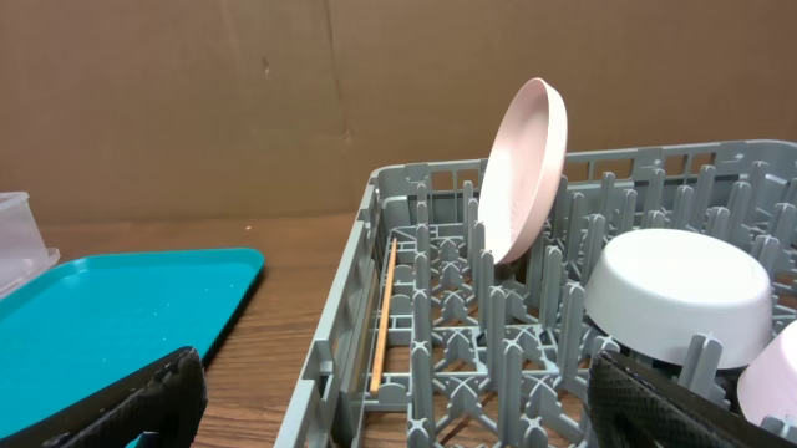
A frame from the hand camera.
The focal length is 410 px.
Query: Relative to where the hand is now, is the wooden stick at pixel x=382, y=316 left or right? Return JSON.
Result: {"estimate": "left"}
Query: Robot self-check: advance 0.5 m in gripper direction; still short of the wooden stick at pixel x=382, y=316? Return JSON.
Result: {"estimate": false}
